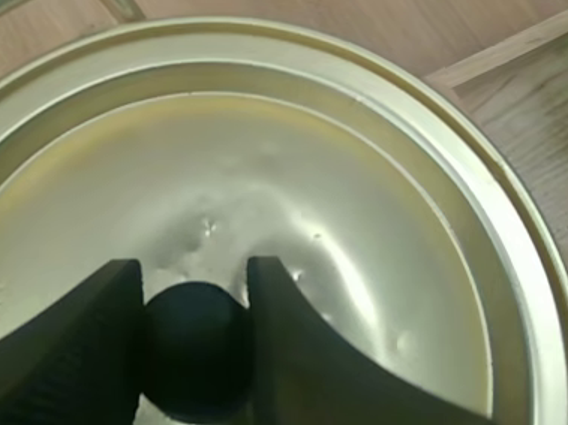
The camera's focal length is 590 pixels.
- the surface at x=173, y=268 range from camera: 14.2 cm
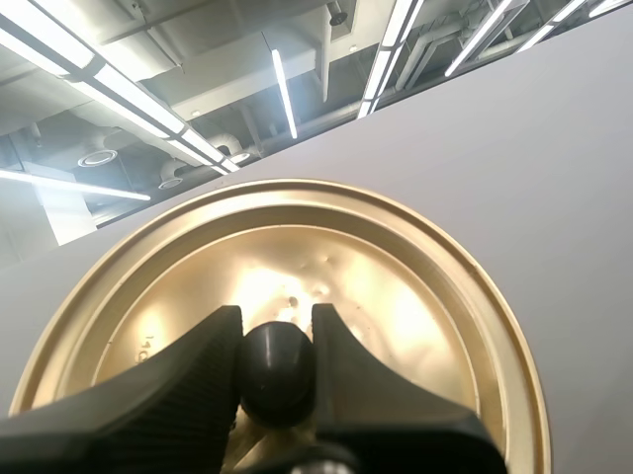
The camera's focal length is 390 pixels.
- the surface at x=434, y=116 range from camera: 51.6 cm
